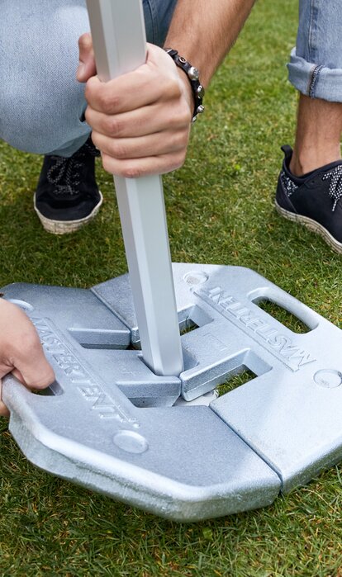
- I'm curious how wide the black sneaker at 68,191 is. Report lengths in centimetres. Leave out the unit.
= 10.4
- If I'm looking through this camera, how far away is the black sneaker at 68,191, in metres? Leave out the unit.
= 1.624
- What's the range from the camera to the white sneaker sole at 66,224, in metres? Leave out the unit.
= 1.598
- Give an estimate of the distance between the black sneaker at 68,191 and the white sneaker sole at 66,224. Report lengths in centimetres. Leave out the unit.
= 5.9
